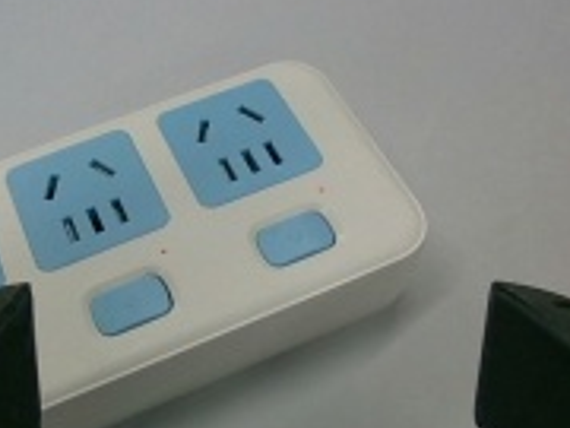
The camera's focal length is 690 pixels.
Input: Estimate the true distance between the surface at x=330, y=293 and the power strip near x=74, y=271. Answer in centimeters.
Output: 6.1
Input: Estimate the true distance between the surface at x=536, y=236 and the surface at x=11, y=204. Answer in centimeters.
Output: 14.6
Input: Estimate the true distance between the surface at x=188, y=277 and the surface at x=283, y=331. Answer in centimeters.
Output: 2.7
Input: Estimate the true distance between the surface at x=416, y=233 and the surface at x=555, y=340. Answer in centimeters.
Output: 8.4
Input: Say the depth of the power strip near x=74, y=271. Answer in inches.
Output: 6.2
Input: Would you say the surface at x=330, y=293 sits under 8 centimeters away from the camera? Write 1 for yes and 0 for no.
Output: 0
